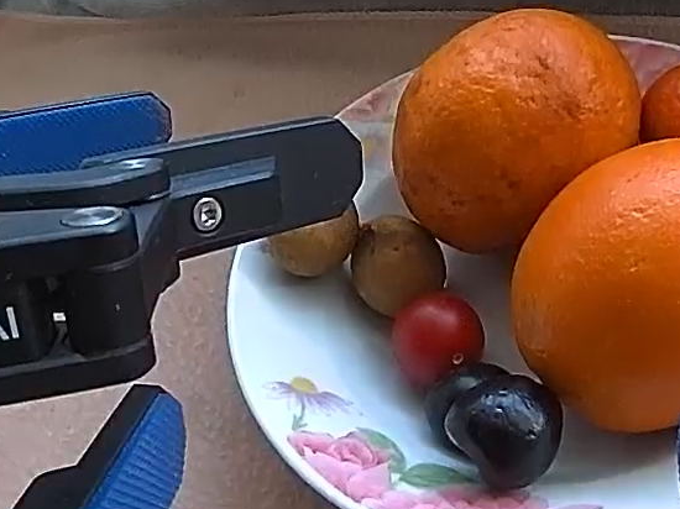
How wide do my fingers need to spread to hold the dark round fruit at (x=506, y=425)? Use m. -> 0.023 metres.
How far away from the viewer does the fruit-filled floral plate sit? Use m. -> 0.191 metres.
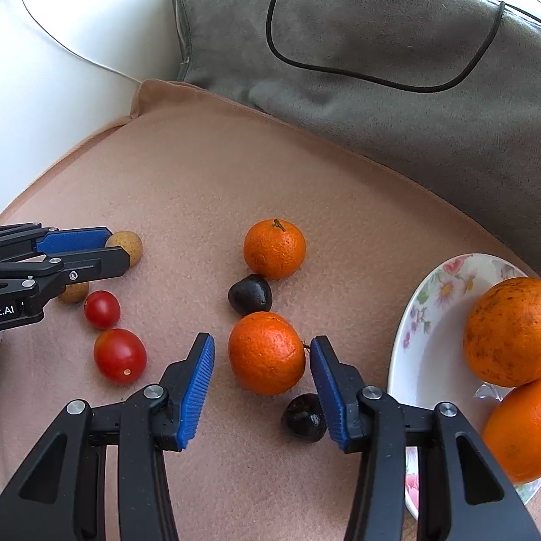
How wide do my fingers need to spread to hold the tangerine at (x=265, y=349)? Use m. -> 0.033 metres.
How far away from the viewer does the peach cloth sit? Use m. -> 0.225 metres.
